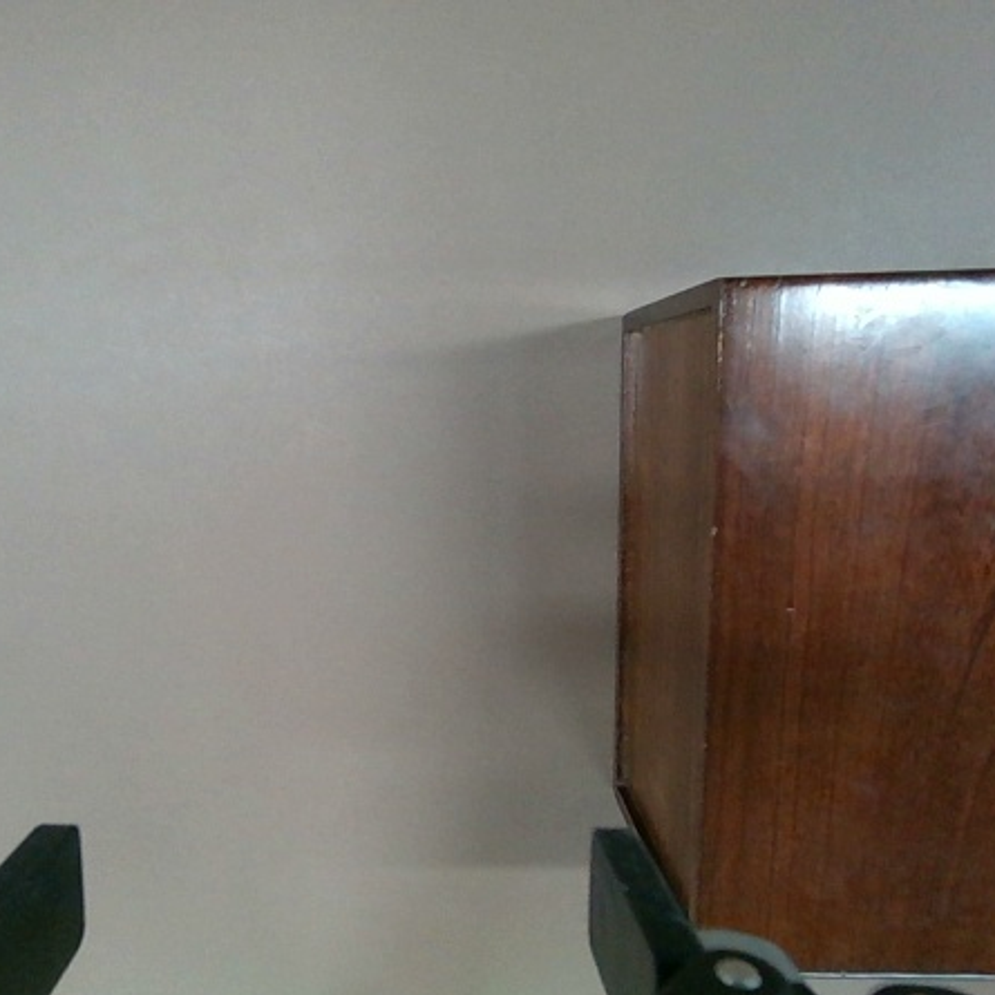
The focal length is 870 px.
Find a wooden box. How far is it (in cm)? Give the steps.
Position in the image: (857, 698)
Edges: (857, 278), (857, 969)
Span in the image = 969 - 278 = 691 px
True span ~ 33.6 cm
Depth = focal length * true span / span in the image = 870 * 33.6 / 691 = 42.3 cm
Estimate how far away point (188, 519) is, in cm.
62.9
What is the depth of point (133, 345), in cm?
60.9
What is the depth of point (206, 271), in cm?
59.8
